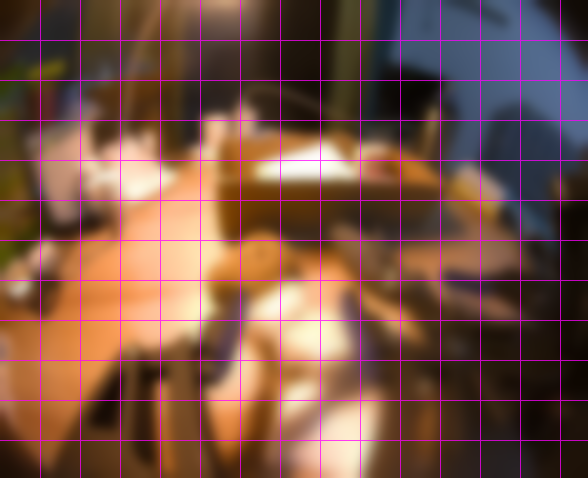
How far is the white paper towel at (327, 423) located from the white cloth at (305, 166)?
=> They're about 252 mm apart.
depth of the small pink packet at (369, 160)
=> Somewhere near 274 mm.
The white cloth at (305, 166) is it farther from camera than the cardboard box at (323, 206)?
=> Yes.
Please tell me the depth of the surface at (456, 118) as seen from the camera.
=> That's 300 mm.
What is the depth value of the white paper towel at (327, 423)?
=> Approximately 101 mm.
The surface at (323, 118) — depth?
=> It's about 946 mm away.
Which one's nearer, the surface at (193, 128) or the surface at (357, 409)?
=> The surface at (357, 409), it seems.
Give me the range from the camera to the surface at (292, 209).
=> I'd say 203 mm.
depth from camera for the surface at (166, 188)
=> About 270 mm.
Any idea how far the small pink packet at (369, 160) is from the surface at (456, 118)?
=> They're about 246 mm apart.
